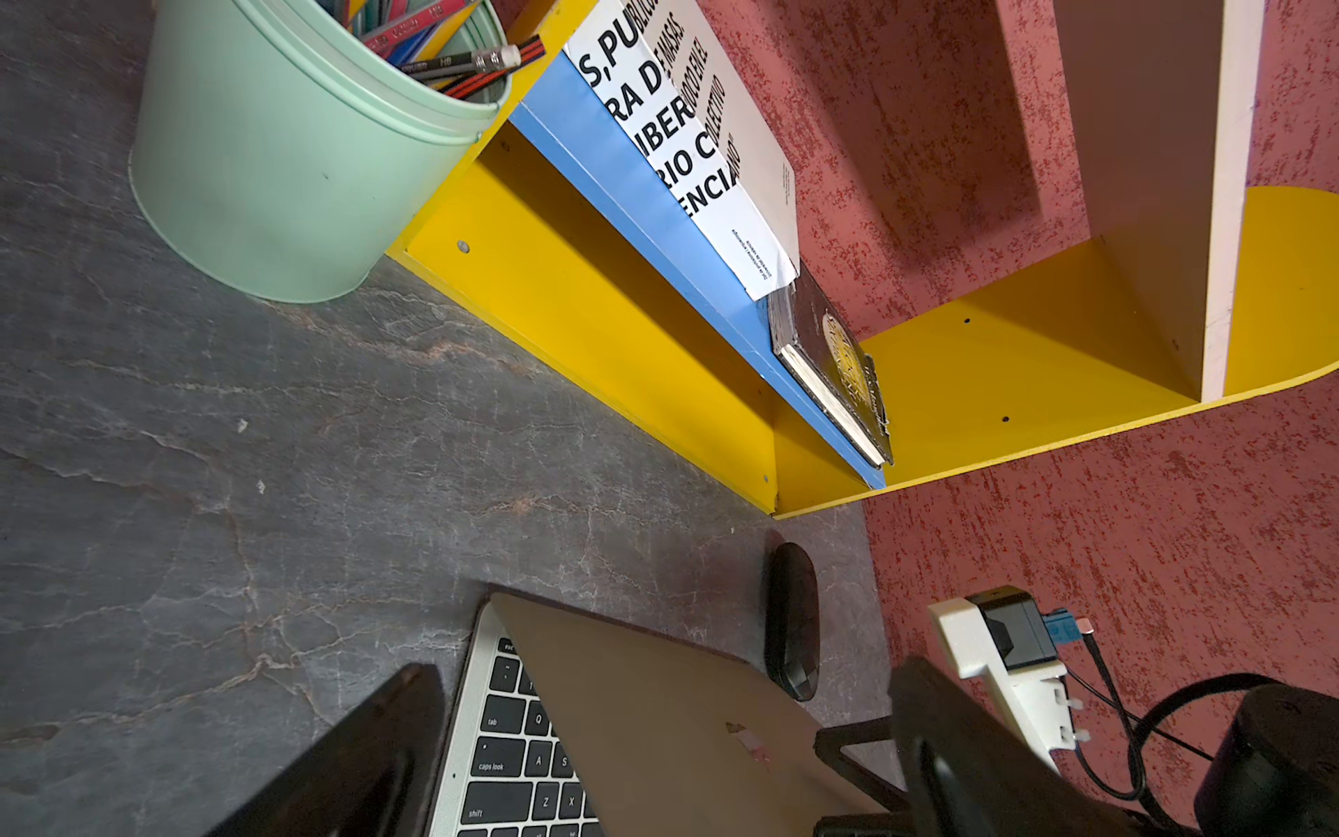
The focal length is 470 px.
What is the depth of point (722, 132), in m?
0.326
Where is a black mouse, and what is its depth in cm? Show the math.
Location: (792, 582)
Opposite edges: (766, 621), (819, 621)
Size in pixels = 819 - 766 = 53 px
Physical size ≈ 6.1 cm
Depth = focal length · physical size / size in pixels = 470 · 6.1 / 53 = 54.1 cm
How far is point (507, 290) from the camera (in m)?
0.368
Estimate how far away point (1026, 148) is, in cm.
49.1
